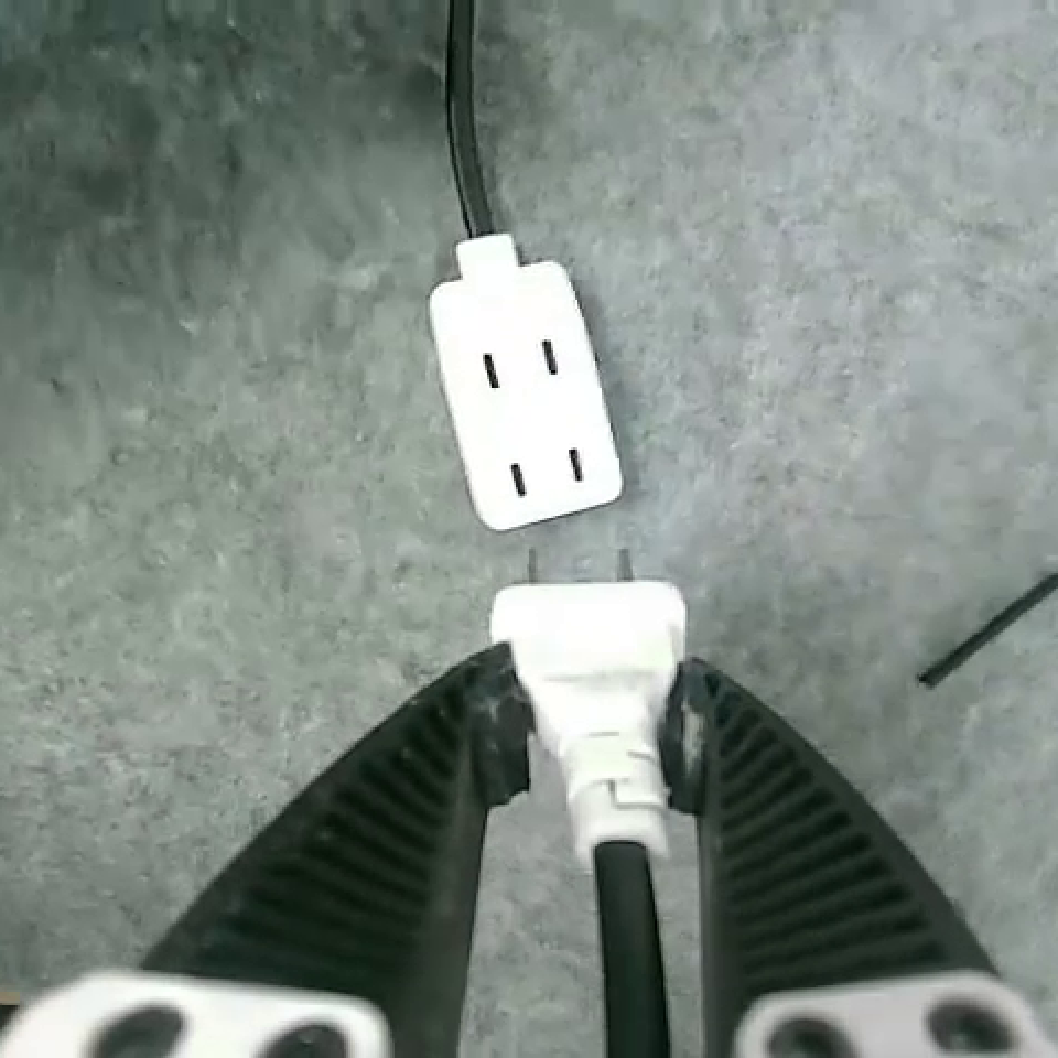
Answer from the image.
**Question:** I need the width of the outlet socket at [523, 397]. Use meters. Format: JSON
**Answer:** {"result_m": 0.030}

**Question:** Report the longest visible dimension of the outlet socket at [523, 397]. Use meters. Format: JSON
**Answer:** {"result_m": 0.057}

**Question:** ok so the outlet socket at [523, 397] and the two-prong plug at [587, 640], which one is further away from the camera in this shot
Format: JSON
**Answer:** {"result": "outlet socket"}

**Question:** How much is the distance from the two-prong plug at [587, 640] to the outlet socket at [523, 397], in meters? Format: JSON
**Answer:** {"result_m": 0.081}

